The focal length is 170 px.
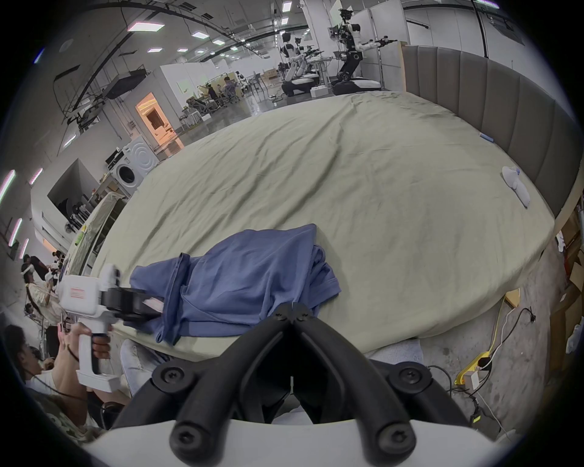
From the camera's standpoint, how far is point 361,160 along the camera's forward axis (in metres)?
0.351

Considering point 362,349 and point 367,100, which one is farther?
point 367,100

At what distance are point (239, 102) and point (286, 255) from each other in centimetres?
667.1

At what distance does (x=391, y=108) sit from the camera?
20.68 inches

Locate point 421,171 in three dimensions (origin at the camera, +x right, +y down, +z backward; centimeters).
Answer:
(28.0, -13.5, -28.9)

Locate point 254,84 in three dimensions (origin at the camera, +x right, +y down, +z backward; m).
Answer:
(-1.373, -5.436, -4.663)

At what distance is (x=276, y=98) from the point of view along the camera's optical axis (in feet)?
10.639

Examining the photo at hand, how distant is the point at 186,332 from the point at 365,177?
0.427 m

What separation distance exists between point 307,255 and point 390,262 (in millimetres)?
117

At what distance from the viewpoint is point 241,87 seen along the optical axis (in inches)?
180.72

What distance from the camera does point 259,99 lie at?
4.019 metres

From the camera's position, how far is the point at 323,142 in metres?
0.436

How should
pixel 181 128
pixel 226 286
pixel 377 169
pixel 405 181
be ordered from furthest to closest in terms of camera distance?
pixel 181 128 > pixel 377 169 > pixel 405 181 > pixel 226 286

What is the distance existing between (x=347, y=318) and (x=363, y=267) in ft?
0.232

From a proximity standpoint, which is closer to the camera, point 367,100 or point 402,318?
point 402,318

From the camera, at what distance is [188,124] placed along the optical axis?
482.9 cm

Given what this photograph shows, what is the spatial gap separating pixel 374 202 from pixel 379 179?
0.219 ft

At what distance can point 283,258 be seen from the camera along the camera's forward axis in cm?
19.6

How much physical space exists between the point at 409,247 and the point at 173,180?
83.6cm

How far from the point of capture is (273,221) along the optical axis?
30.5cm

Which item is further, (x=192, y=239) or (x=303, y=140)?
(x=303, y=140)

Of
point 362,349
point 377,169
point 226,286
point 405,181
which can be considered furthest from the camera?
point 377,169

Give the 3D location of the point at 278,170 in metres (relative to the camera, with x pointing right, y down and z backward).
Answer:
(-0.033, -0.156, -0.404)
